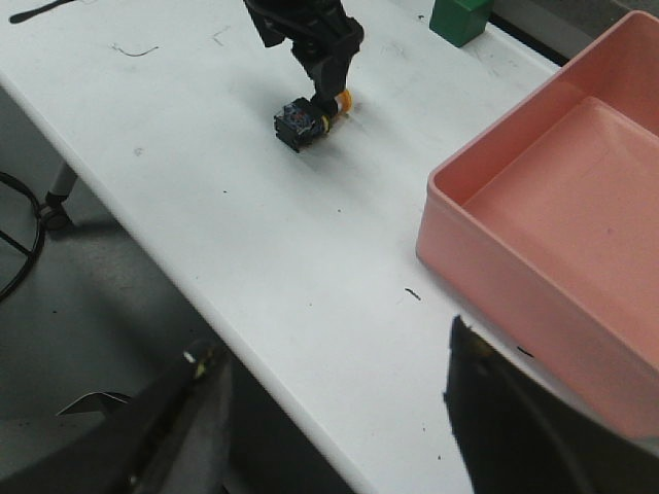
Robot, how far are your fingertips from the pink bin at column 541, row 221?
=> 39.9 cm
